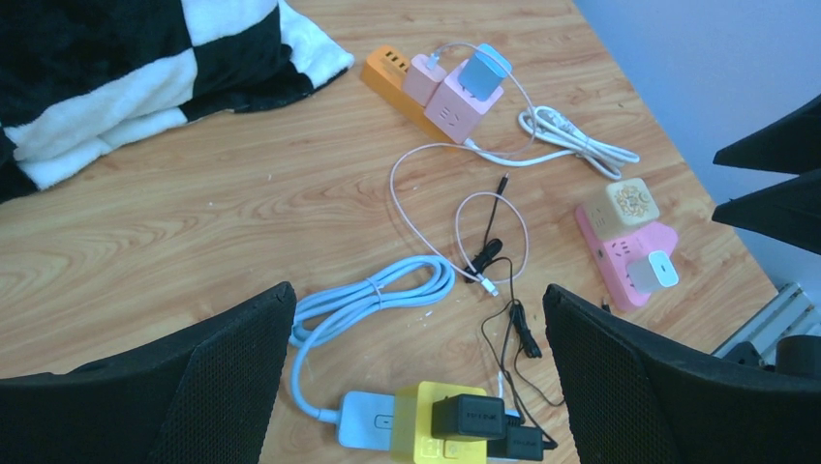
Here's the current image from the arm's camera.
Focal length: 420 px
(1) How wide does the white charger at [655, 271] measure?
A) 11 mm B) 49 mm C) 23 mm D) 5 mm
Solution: B
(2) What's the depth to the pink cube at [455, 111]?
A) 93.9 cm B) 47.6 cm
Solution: B
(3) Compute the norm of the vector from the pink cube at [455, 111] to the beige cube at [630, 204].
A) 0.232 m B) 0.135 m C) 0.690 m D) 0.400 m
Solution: A
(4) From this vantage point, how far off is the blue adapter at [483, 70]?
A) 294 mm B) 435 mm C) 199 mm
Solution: B
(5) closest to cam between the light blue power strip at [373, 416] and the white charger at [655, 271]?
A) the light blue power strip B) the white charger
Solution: A
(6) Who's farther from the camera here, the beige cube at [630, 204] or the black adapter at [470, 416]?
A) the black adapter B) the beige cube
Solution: B
